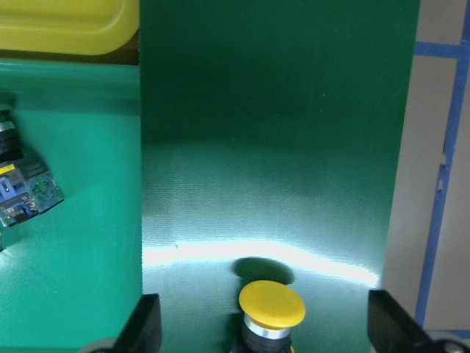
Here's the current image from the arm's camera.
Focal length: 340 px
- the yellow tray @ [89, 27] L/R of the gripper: left
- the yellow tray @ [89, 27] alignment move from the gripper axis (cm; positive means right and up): (-10.9, 14.7)
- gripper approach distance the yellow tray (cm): 8.0
